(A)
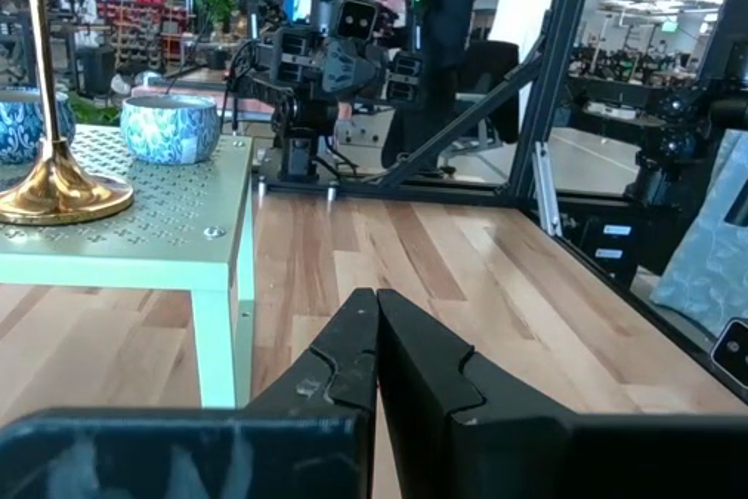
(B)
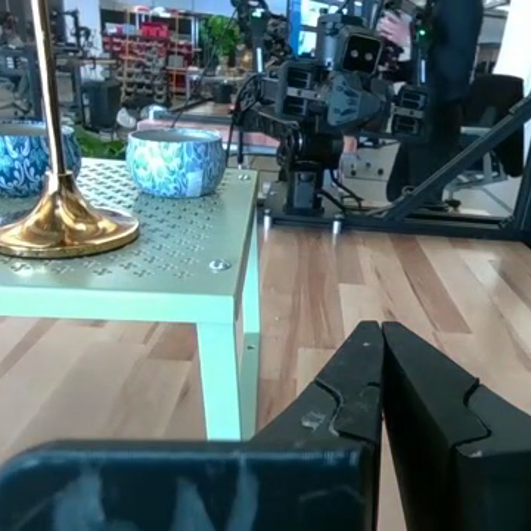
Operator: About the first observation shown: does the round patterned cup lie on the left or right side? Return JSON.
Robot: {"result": "left"}
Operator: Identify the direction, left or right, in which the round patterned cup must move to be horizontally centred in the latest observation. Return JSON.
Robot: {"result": "right"}
